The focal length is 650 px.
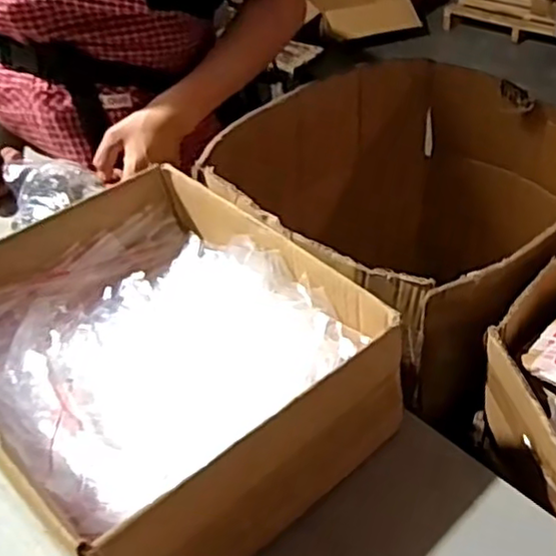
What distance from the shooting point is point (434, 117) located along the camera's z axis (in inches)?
40.14

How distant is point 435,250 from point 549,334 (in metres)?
0.58

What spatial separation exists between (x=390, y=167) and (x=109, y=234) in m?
0.54

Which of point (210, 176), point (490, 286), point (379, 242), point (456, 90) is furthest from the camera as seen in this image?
point (379, 242)

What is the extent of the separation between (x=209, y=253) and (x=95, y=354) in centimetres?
13.7

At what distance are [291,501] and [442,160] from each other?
0.74m

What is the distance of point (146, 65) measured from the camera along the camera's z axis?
2.971 ft

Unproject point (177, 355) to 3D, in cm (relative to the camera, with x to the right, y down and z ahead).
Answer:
(-8.2, 7.1, 61.4)

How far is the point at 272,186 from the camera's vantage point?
0.91 meters

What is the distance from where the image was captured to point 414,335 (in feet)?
1.99

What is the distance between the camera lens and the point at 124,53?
890mm

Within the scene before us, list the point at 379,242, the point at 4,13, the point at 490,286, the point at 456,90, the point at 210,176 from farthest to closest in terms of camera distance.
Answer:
the point at 379,242, the point at 456,90, the point at 4,13, the point at 210,176, the point at 490,286

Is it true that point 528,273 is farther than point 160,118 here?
No

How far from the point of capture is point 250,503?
436mm

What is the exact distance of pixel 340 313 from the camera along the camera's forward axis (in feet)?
1.73

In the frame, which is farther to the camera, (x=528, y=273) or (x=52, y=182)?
(x=52, y=182)

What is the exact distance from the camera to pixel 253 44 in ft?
3.00

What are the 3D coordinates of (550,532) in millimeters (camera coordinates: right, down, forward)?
(200, 189, 436)

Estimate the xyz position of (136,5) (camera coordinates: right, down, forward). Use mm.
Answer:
(-151, -315, 833)

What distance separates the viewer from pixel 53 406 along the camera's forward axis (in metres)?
0.57

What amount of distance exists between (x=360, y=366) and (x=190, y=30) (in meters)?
0.62

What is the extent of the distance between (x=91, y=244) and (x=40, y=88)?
0.34 metres

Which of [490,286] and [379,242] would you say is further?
[379,242]
